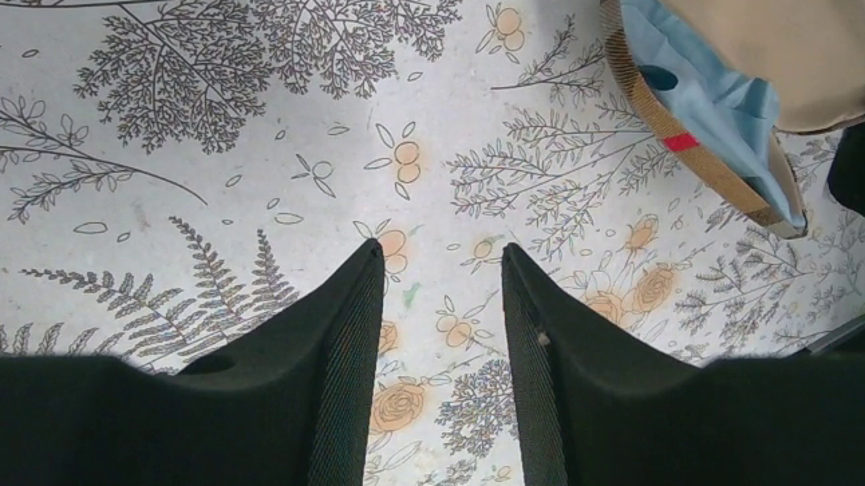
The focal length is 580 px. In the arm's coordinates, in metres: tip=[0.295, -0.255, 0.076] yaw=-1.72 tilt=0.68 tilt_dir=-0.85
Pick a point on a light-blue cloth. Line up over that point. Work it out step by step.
Light-blue cloth: pixel (699, 91)
Going straight down, the gripper lands at: (357, 168)
Offset right in the image ≈ 0.111 m
Offset up in the image ≈ 0.027 m
Image right, in the arm's axes = (cos(yaw), sin(yaw)) = (cos(-1.72), sin(-1.72)) = (-0.149, -0.989)
Image up, in the arm's axes = (-sin(yaw), cos(yaw)) = (0.989, -0.149)
Move = offset right * image right + offset up * image up = 0.111 * (-0.149, -0.989) + 0.027 * (0.989, -0.149) = (0.010, -0.114) m
Goal = tip + move = (0.295, -0.255) + (0.010, -0.114) = (0.305, -0.369) m
Distance to move = sqrt(0.010^2 + (-0.114)^2) = 0.114 m
Lined up already (within 0.02 m)? 0.114 >= 0.02, so no
